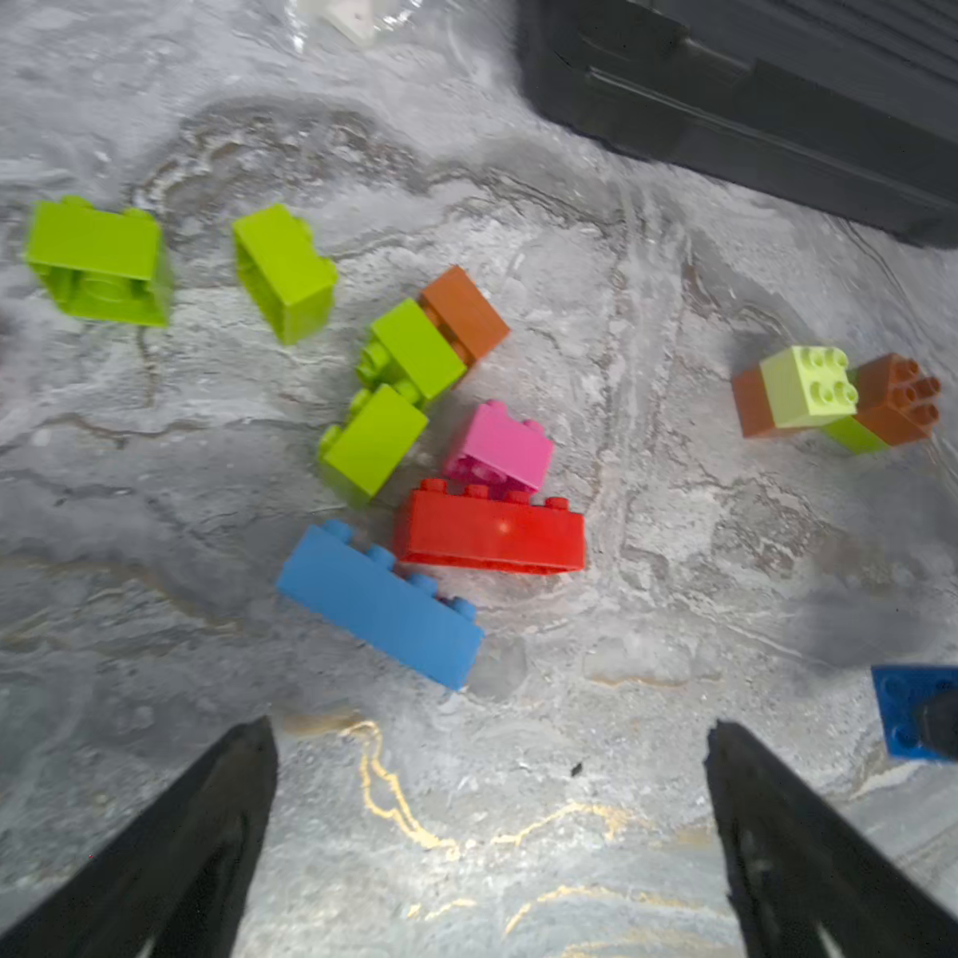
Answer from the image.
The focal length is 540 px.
Q: Checking alignment with the small blue lego brick @ (903, 683): does the arm go left or right? Answer in JSON.
A: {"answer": "right"}
Q: Report the distance the pink brick @ (504, 453) lies ahead of the fingertips along the gripper's heading. [inches] No need to be exact. Answer in JSON.
A: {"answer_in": 4}
Q: Camera-to-small blue lego brick @ (903, 683) range? [inches] No need to be exact. Answer in JSON.
A: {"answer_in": 9}
